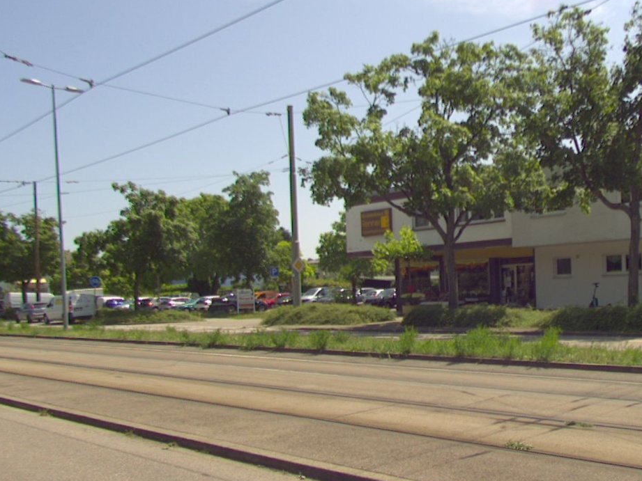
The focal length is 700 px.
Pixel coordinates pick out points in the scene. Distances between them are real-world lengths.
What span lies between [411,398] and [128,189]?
146 feet

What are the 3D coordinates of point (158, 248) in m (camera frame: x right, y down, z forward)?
(-10.38, 0.62, 47.99)

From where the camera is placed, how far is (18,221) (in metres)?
63.5

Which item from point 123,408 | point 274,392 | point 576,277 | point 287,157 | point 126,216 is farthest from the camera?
point 126,216

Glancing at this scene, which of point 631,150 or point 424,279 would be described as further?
point 424,279

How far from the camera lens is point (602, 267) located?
3100 cm

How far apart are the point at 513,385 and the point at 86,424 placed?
596 centimetres

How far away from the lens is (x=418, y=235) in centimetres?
3756

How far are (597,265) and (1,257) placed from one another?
50.4 meters

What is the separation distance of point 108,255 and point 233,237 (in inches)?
340

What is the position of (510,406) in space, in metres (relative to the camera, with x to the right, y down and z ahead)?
(2.36, 2.00, 8.32)

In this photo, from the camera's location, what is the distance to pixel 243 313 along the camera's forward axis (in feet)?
166

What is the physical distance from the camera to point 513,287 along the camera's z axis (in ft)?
134

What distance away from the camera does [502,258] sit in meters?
35.6

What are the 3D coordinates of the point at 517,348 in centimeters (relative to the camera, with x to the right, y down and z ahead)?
(376, 200, 1284)

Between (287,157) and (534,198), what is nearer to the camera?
(534,198)

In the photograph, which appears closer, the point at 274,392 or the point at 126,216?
the point at 274,392

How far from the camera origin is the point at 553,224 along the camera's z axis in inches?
1218

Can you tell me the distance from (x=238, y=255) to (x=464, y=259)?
60.0 ft

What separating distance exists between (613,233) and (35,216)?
159 ft

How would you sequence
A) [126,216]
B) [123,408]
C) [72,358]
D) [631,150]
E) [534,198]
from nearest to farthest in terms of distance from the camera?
[123,408]
[72,358]
[631,150]
[534,198]
[126,216]

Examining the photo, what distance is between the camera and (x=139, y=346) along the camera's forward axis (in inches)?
912

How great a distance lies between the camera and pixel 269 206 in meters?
49.6
